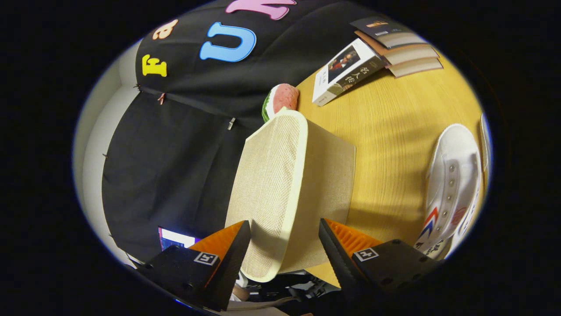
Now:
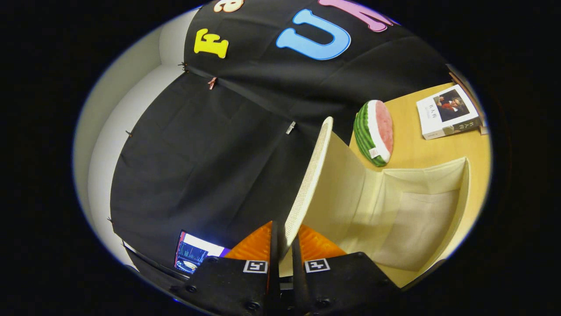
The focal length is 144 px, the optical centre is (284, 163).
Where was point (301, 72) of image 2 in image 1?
[225, 75]
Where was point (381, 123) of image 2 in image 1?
[276, 104]
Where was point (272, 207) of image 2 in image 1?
[226, 196]
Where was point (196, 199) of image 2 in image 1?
[165, 199]
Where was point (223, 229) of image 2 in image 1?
[191, 221]
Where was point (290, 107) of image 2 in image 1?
[228, 106]
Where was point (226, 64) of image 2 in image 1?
[169, 81]
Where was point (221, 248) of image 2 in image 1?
[193, 238]
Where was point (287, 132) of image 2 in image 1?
[229, 128]
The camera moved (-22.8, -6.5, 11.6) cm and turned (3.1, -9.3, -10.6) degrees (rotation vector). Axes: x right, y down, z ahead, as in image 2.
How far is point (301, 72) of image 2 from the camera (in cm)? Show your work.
Same point in image 1: (225, 75)
Lens distortion: too large to triangulate
Depth ≈ 64.3 cm
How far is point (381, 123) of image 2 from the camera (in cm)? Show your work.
Same point in image 1: (276, 104)
Lens distortion: too large to triangulate
Depth ≈ 40.2 cm
